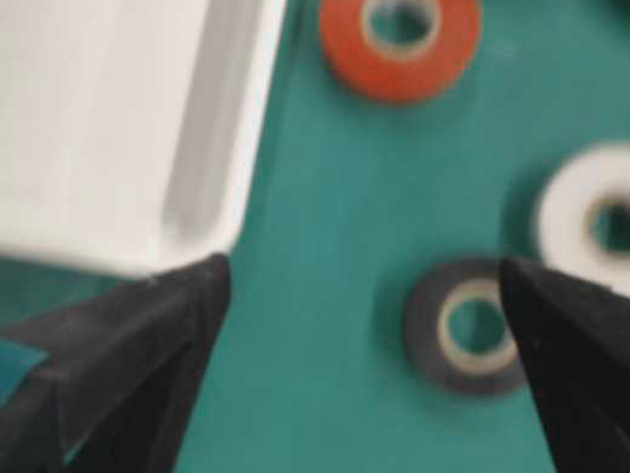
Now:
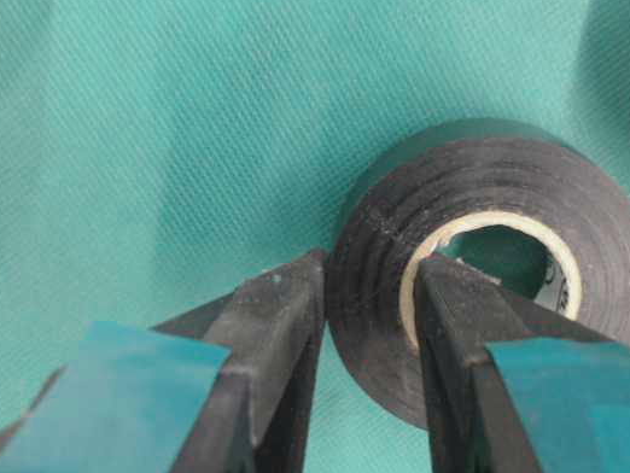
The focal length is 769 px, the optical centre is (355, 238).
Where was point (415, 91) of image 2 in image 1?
[428, 227]
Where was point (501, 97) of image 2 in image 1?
[468, 229]
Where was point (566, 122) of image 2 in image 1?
[501, 241]
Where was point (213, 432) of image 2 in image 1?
on the gripper
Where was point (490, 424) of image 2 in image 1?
on the gripper
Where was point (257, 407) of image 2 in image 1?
on the gripper
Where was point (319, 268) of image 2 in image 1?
on the gripper
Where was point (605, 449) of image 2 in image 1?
on the gripper
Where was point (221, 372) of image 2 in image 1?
on the gripper
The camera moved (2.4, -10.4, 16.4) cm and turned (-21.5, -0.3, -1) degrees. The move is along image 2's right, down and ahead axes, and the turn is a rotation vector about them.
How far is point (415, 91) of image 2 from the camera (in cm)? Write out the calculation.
Same point in image 1: (428, 227)
Lens distortion: small
With the camera's turn undone = (428, 227) rotated by (21.5, 0.3, 1) degrees = (441, -76)
Shift in y = -76 − 91 = -167 px
Pixels from centre = -76 − 238 = -314 px
Depth = (focal length × move down − pixels from centre × move ahead) / shift = (769 × (-10.4) − (-314) × 16.4) / (-167) = (-7997.6 − (-5149.6)) / (-167) = -2848 / (-167) = 17.1 cm
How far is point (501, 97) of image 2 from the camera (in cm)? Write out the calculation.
Same point in image 1: (468, 229)
Lens distortion: small
With the camera's turn undone = (468, 229) rotated by (21.5, 0.3, 1) degrees = (484, -73)
Shift in y = -73 − 97 = -170 px
Pixels from centre = -73 − 238 = -311 px
Depth = (focal length × move down − pixels from centre × move ahead) / shift = (769 × (-10.4) − (-311) × 16.4) / (-170) = (-7997.6 − (-5100.4)) / (-170) = -2897.2 / (-170) = 17.0 cm
